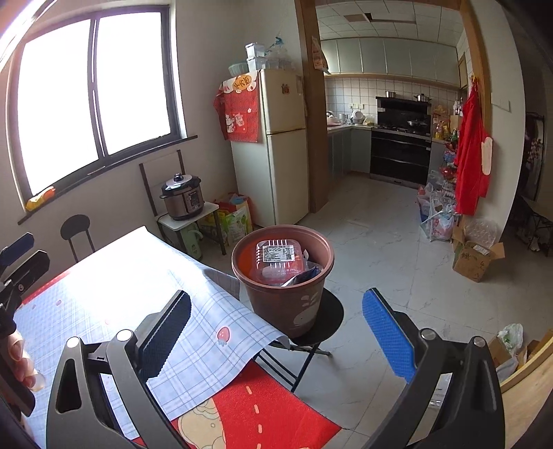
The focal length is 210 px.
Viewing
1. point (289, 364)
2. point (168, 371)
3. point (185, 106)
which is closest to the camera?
point (168, 371)

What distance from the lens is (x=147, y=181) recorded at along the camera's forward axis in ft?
4.45

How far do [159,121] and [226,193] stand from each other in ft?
3.10

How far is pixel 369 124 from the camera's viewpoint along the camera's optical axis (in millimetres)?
2800

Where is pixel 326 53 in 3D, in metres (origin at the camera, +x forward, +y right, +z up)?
(2.498, 0.834, 2.865)

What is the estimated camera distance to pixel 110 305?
35.5 centimetres

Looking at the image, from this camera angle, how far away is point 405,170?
2.58 metres

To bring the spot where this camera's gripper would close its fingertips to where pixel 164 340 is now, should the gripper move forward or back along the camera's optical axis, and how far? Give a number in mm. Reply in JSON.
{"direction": "back", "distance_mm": 56}

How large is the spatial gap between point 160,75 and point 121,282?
1.74 m

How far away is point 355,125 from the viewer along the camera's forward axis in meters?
2.79

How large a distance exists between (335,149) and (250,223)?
166.4cm

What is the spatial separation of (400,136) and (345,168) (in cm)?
101.0

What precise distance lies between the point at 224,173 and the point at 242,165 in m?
0.27

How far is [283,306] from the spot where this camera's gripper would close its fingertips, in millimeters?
385

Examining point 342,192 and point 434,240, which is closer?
point 434,240

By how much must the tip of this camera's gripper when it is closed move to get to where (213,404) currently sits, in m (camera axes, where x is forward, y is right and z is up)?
(0.075, -0.084, -0.197)

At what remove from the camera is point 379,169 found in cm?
283.4

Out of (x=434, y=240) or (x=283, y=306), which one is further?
(x=434, y=240)

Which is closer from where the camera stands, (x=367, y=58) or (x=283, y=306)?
(x=283, y=306)

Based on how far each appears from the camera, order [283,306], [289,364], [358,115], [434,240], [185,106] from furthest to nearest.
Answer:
[358,115] → [434,240] → [185,106] → [289,364] → [283,306]

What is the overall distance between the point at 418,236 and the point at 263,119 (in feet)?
5.47

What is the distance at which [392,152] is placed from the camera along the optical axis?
102.09 inches

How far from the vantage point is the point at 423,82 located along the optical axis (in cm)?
197.3

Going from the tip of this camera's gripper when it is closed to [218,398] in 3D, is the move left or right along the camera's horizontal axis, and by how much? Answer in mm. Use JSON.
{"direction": "left", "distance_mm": 77}

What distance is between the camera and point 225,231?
1707 millimetres

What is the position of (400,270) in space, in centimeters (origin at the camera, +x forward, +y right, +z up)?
(133.4, 90.8, -29.4)

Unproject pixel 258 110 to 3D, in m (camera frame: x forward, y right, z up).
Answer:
(1.362, -0.123, 0.860)
